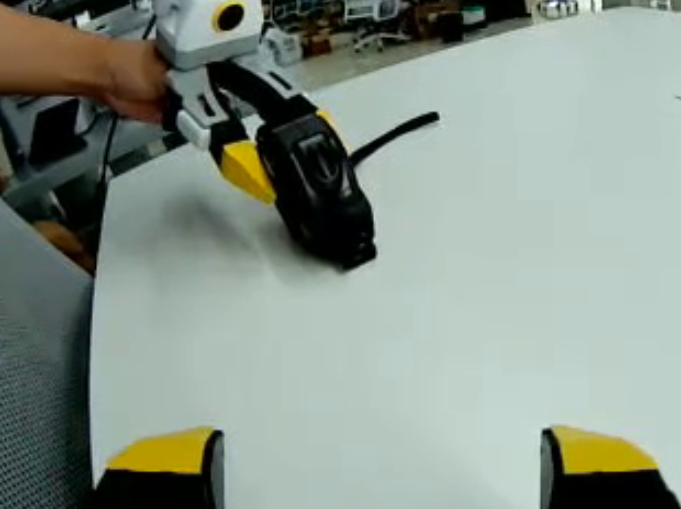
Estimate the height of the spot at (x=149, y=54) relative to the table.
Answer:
15.0 cm
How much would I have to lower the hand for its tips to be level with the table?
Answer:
4.9 cm
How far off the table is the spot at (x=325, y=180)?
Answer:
5.2 cm
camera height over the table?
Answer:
16.5 cm
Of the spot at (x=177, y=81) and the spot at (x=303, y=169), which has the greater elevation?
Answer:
the spot at (x=177, y=81)
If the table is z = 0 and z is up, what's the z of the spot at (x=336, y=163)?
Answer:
5.7 cm
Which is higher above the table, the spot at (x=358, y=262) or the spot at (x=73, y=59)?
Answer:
the spot at (x=73, y=59)
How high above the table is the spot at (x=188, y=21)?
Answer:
16.4 cm
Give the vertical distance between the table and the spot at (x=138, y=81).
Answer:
13.2 cm
